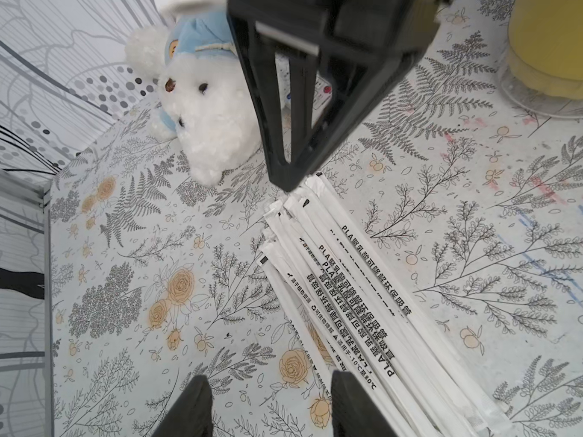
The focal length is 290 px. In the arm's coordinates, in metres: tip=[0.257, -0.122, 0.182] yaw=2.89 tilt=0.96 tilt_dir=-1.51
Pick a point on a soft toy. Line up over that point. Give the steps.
Soft toy: pixel (190, 57)
Going straight down, the gripper lands at: (353, 371)
Error right in the image: about -0.117 m
Error up in the image: about 0.284 m
Image right, in the arm's axes = (cos(yaw), sin(yaw)) = (cos(2.89), sin(2.89)) = (-0.969, 0.249)
Image up, in the arm's axes = (-sin(yaw), cos(yaw)) = (-0.249, -0.969)
Move = error right * image right + error up * image up = -0.117 * (-0.969, 0.249) + 0.284 * (-0.249, -0.969) = (0.043, -0.304) m
New position = tip + move = (0.257, -0.122) + (0.043, -0.304) = (0.300, -0.426) m
Distance to move = sqrt(0.043^2 + (-0.304)^2) = 0.307 m
Lined up to begin with (within 0.02 m)? 0.307 >= 0.02, so no
